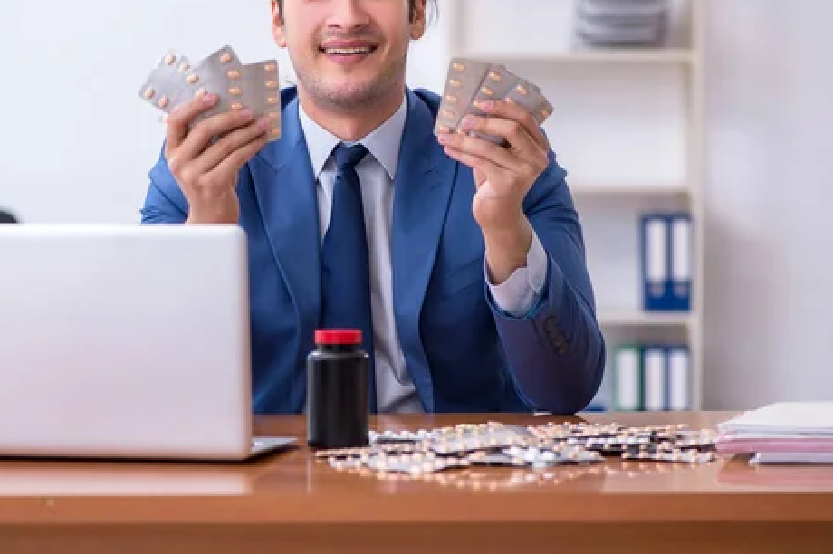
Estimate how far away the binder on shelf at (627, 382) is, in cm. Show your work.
Opposite edges: (627, 345), (627, 411)
Physical size ≈ 19.6 cm
Apparent size = 411 - 345 = 66 px
Focal length ≈ 1540 px
Distance from the camera = focal length · physical size / apparent size = 1540 · 19.6 / 66 = 457.3 cm
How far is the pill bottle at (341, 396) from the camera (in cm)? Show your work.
Opposite edges: (338, 328), (338, 448)
Physical size ≈ 11.4 cm
Apparent size = 448 - 328 = 120 px
Distance from the camera = focal length · physical size / apparent size = 1540 · 11.4 / 120 = 146.3 cm
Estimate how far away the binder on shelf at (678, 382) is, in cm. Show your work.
Opposite edges: (678, 346), (678, 410)
Physical size ≈ 19.2 cm
Apparent size = 410 - 346 = 64 px
Distance from the camera = focal length · physical size / apparent size = 1540 · 19.2 / 64 = 462.0 cm
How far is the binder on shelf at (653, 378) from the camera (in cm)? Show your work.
Opposite edges: (654, 346), (654, 411)
Physical size ≈ 19.3 cm
Apparent size = 411 - 346 = 65 px
Distance from the camera = focal length · physical size / apparent size = 1540 · 19.3 / 65 = 457.3 cm
